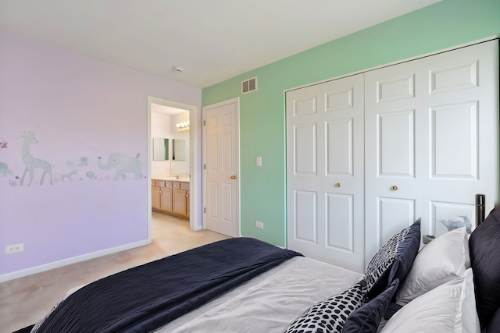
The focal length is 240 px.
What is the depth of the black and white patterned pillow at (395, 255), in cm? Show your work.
Opposite edges: (419, 218), (368, 300)
True span ≈ 44.4 cm
Span in the image = √((419 - 368)² + (300 - 218)²) = 97 px
Distance = focal length · true span / span in the image = 240 · 44.4 / 97 = 109.9 cm
